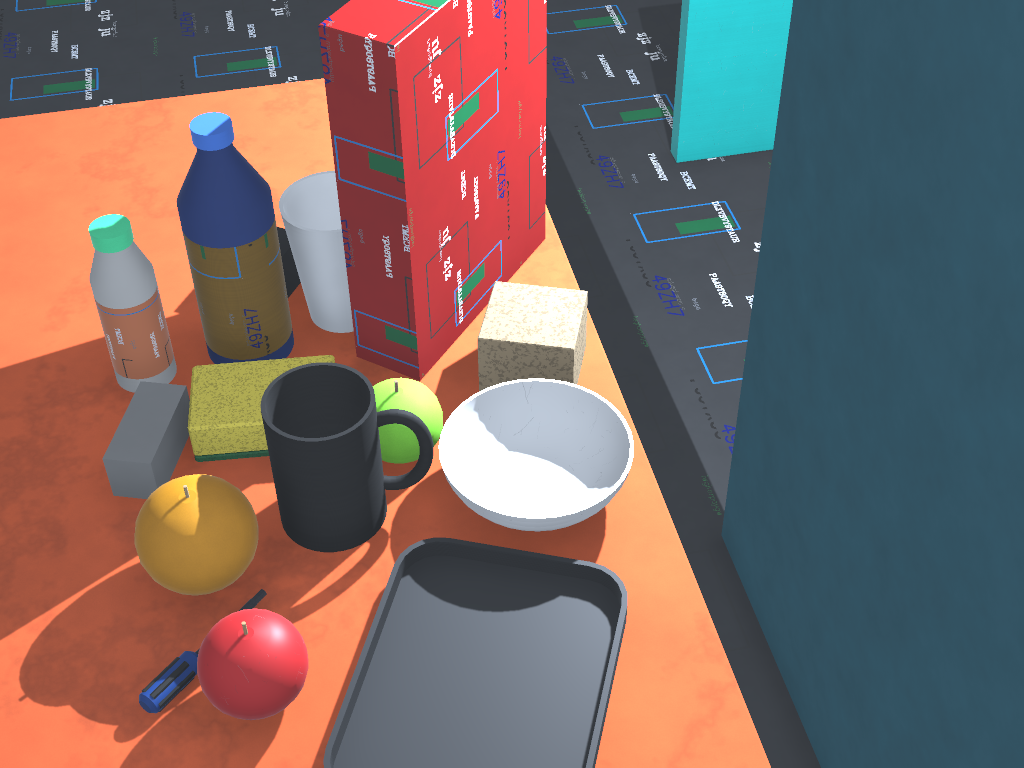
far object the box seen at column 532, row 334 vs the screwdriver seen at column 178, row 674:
the box
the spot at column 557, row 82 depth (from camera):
3064 millimeters
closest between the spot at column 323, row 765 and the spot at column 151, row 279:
the spot at column 323, row 765
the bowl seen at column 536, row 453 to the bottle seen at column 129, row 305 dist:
323 millimeters
